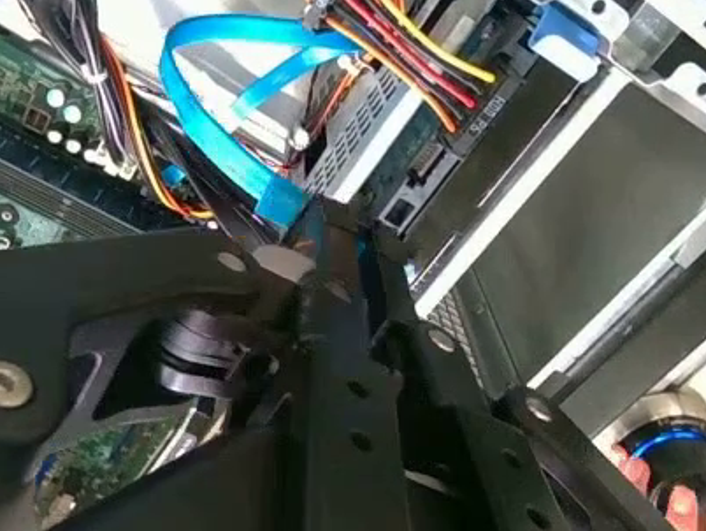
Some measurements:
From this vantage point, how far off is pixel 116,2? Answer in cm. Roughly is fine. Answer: Approximately 31 centimetres.
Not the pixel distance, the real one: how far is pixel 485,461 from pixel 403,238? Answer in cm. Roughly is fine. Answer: Approximately 12 centimetres.
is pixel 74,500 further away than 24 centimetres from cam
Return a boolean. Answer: True
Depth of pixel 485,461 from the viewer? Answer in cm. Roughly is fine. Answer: Approximately 9 centimetres.
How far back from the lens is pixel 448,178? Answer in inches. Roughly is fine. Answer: Approximately 8 inches.
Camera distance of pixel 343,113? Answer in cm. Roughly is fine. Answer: Approximately 25 centimetres.
